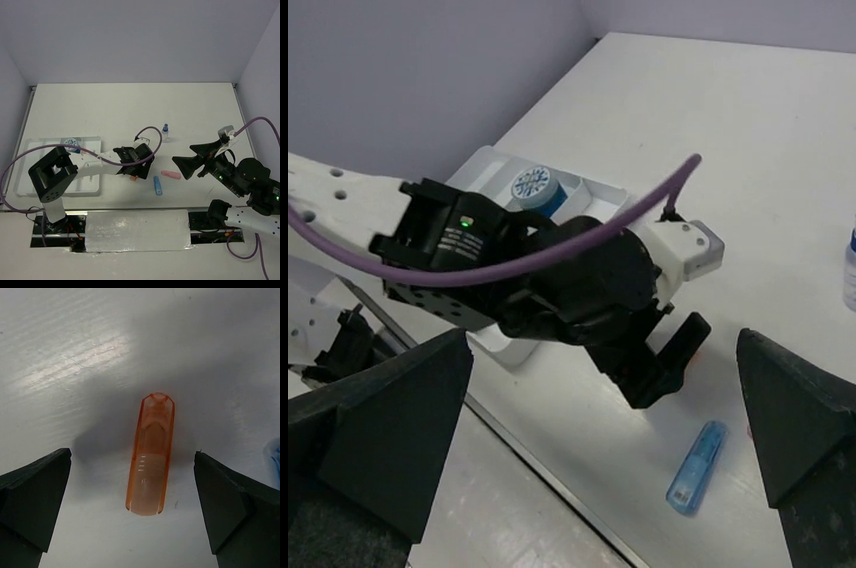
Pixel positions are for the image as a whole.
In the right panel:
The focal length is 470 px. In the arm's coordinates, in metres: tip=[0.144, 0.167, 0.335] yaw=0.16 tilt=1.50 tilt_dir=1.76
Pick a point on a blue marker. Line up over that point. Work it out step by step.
Blue marker: pixel (697, 466)
Spot straight below the gripper: (751, 511)
Error right in the image ≈ -0.039 m
Error up in the image ≈ 0.038 m
Image right, in the arm's axes = (cos(yaw), sin(yaw)) = (cos(0.16), sin(0.16)) = (0.987, 0.159)
Image up, in the arm's axes = (-sin(yaw), cos(yaw)) = (-0.159, 0.987)
Move = error right × image right + error up × image up = -0.039 × (0.987, 0.159) + 0.038 × (-0.159, 0.987) = (-0.045, 0.031) m
Goal = tip + move = (0.144, 0.167) + (-0.045, 0.031) = (0.099, 0.198) m
Length of the move = √((-0.045)² + 0.031²) = 0.055 m
Lined up to begin with (within 0.02 m)? 0.055 ≥ 0.02, so no
